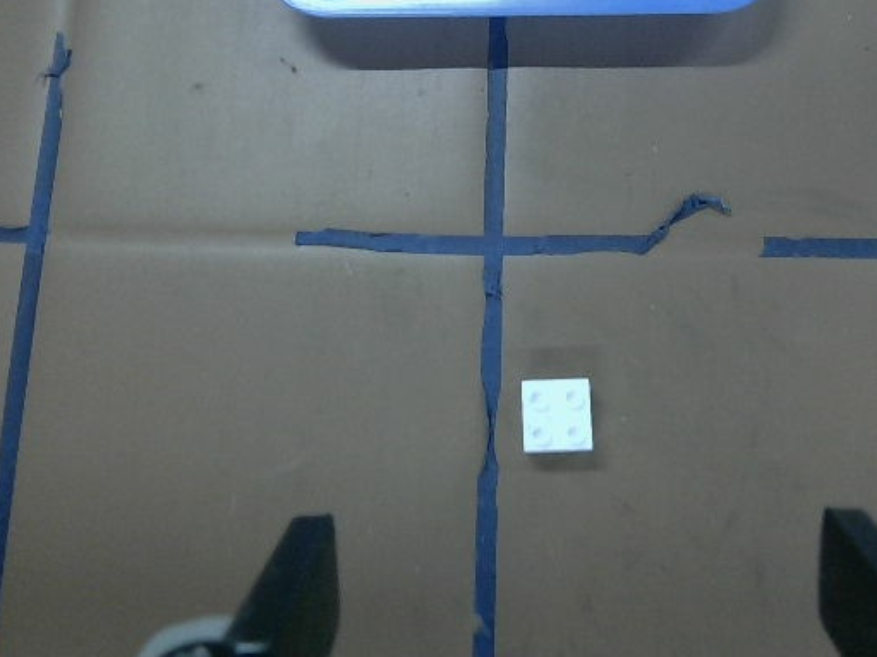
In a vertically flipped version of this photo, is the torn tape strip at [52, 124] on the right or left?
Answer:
left
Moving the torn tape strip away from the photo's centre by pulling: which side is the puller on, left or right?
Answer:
left
